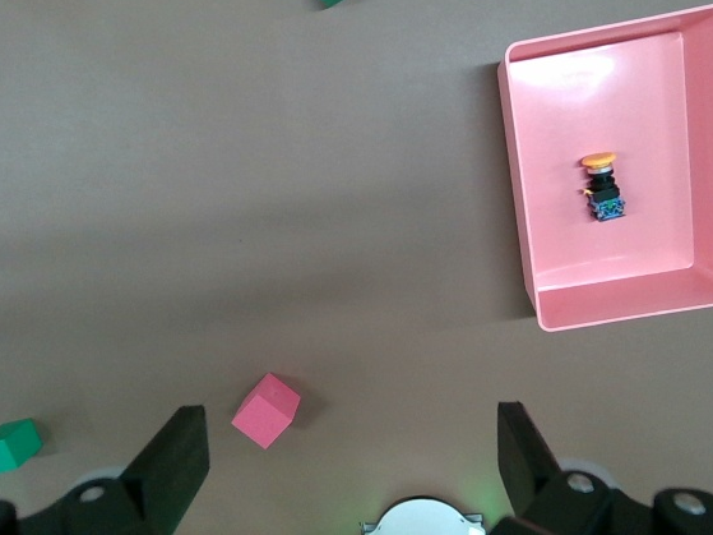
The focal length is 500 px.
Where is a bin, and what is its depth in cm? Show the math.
Position in the image: (518, 179)
Edge pixels: (620, 22), (657, 314)
Size in pixels = sqrt((657 - 620)^2 + (314 - 22)^2) = 294 px
Real size ≈ 32.8 cm
Distance = focal length * real size / size in pixels = 500 * 32.8 / 294 = 55.8 cm
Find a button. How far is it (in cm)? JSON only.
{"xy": [600, 187], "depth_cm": 59.7}
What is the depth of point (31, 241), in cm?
67.2
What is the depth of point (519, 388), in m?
0.688
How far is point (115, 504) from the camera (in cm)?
9.9
